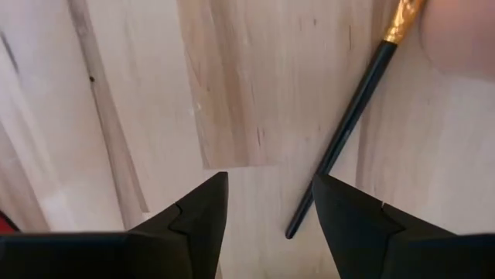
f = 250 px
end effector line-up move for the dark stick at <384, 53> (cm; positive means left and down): [-5.5, -5.5]
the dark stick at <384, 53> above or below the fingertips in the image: above
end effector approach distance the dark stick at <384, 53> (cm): 3.2
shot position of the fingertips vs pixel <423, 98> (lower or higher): lower
